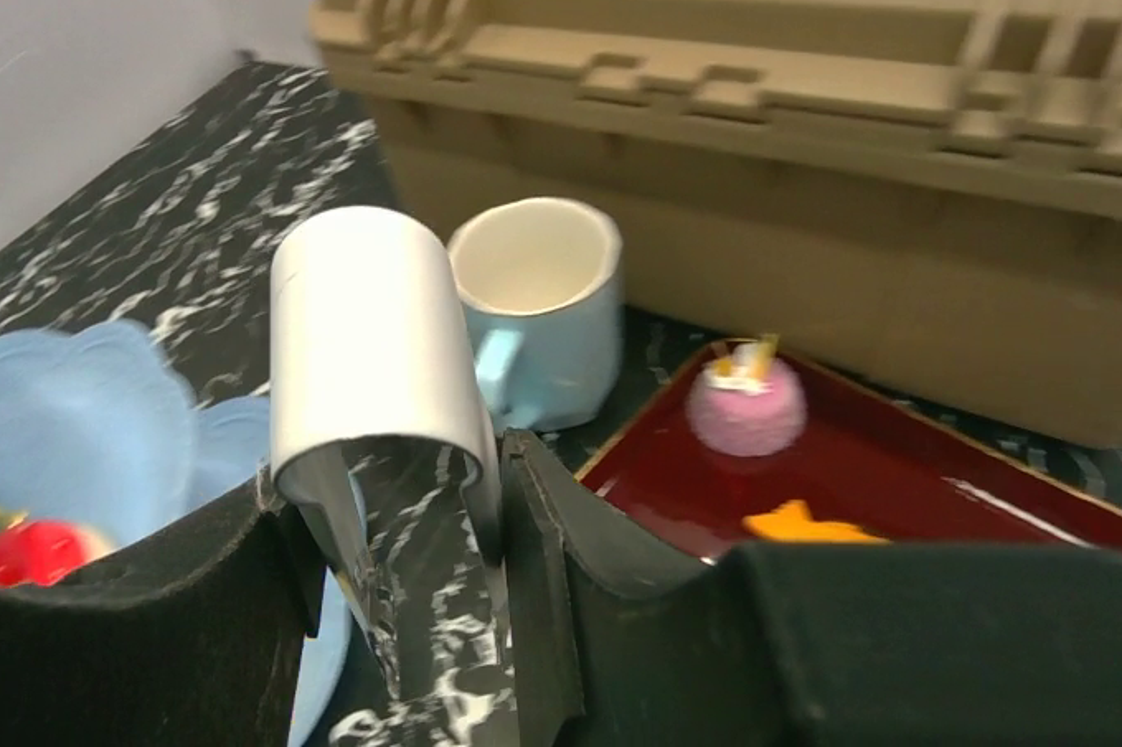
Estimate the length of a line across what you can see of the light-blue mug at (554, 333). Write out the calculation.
True size ≈ 12.3 cm
Opposite edges: (524, 199), (575, 425)
Size in pixels = √((575 − 524)² + (425 − 199)²) = 232 px
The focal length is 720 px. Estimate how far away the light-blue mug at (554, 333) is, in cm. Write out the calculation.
Depth = focal length × true size / size in pixels = 720 × 12.3 / 232 = 38.2 cm
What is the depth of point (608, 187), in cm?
37.4
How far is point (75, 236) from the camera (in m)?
0.659
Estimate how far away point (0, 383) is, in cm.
35.3
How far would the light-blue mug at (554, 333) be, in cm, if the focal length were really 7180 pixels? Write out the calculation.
Depth = focal length × true size / size in pixels = 7180 × 12.3 / 232 = 380.7 cm
